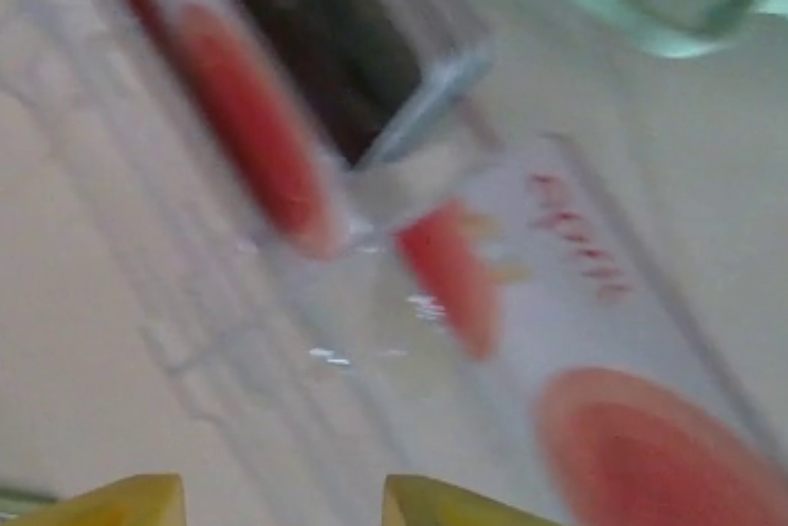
Input: To widen the gripper's gap from the tray near [209, 313], is a move to the left or to the right needed?
Output: Right.
Input: what side of the cards near [681, 450] is the gripper on, horizontally speaking, in this image?
Output: Left.
Input: If someone dragged the cards near [681, 450] to the tray near [209, 313], would that drag bring the object closer to the camera or farther from it?
Output: Farther.
